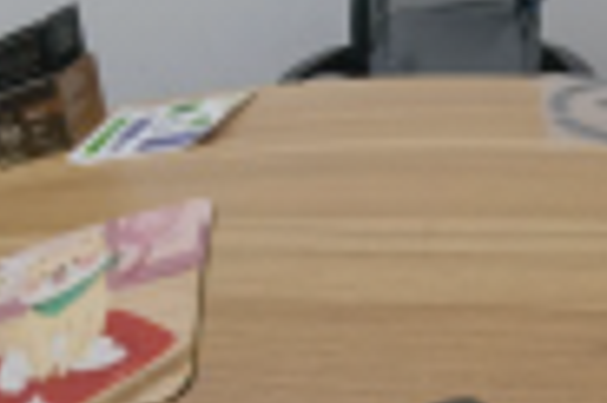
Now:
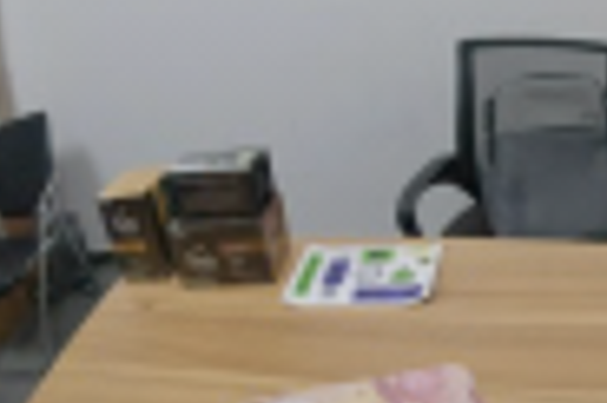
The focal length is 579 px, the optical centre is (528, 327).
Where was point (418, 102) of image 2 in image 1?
[330, 7]
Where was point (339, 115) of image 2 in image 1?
[249, 27]
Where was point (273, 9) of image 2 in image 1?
out of view
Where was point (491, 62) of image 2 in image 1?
out of view
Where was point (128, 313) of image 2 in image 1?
out of view
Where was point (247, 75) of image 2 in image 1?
out of view
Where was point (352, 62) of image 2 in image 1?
out of view
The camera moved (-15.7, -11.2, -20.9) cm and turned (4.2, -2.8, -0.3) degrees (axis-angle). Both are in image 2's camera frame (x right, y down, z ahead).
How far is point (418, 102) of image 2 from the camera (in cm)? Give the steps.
In image 1: (330, 7)
Lens distortion: too large to triangulate
Estimated depth ≈ 177.6 cm
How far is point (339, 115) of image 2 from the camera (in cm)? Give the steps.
In image 1: (249, 27)
Lens distortion: too large to triangulate
Estimated depth ≈ 178.8 cm
